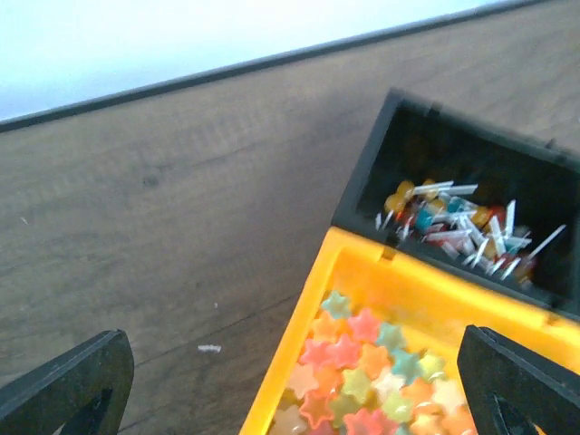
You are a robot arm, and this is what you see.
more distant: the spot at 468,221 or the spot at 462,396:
the spot at 468,221
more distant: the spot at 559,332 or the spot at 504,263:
the spot at 504,263
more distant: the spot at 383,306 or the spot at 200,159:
the spot at 200,159
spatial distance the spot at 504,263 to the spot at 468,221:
3.9 centimeters
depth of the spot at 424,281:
18.7 centimeters
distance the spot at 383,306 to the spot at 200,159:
19.1 centimeters
